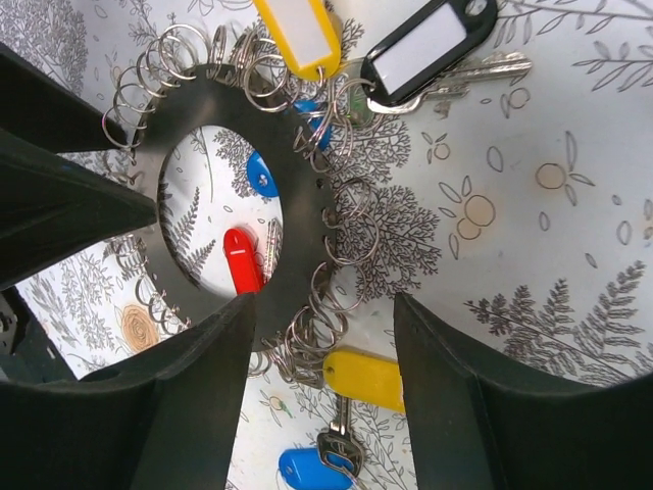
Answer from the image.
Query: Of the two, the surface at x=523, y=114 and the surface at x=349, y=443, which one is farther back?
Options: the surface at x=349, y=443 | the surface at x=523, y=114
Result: the surface at x=349, y=443
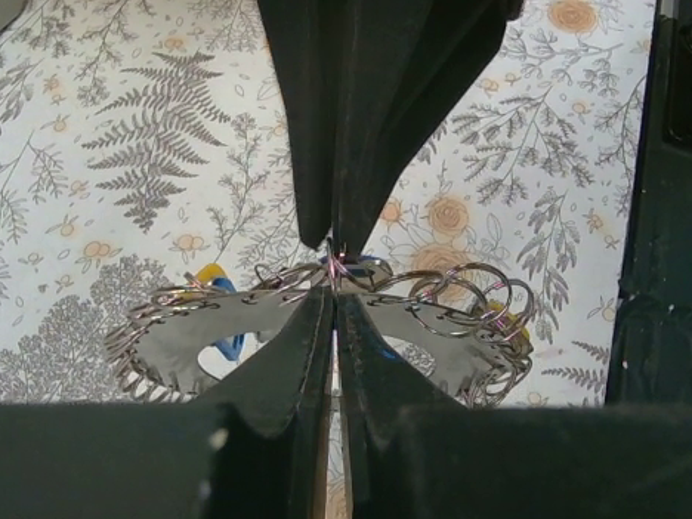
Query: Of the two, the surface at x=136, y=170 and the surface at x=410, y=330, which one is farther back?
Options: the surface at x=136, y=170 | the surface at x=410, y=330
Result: the surface at x=136, y=170
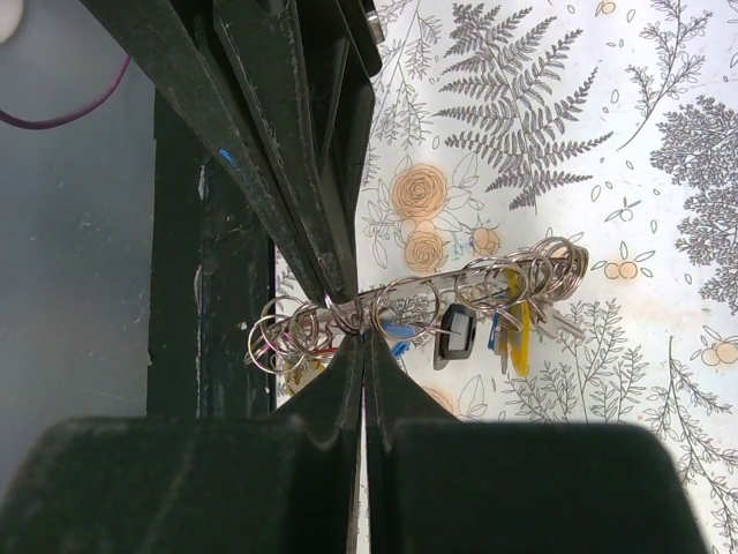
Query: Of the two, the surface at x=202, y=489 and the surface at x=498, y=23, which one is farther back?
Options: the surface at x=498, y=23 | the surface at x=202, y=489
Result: the surface at x=498, y=23
